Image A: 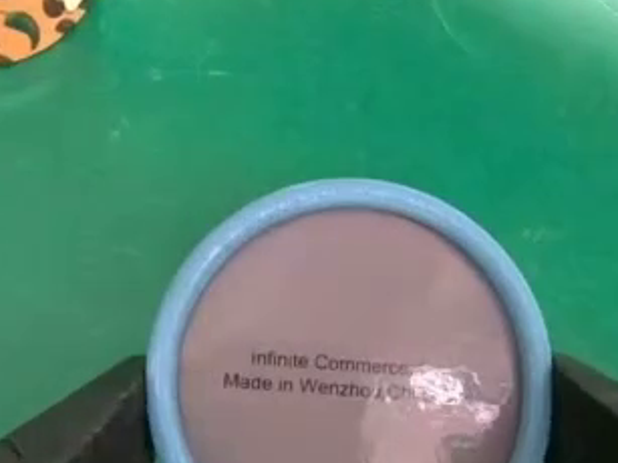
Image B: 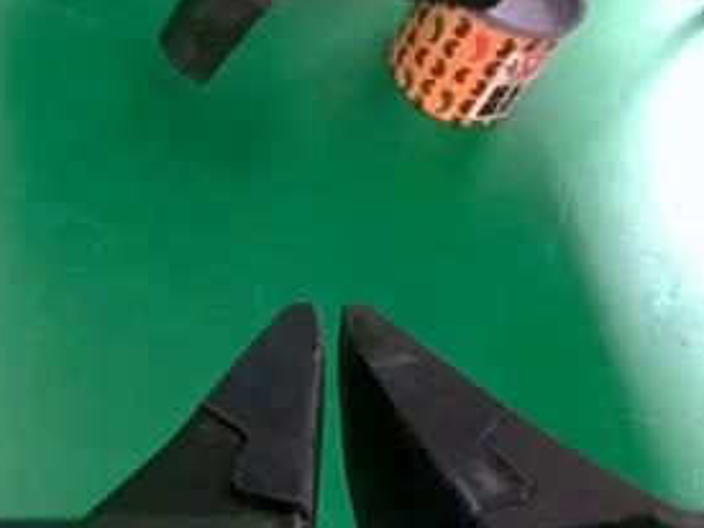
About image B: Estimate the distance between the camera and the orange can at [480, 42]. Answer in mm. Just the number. 330
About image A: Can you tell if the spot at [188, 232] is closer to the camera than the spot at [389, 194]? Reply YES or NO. NO
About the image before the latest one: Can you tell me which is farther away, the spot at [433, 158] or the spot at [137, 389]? spot at [433, 158]
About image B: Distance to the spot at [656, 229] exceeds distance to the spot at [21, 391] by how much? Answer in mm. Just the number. 128
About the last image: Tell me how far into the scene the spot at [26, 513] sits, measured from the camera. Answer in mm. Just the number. 232
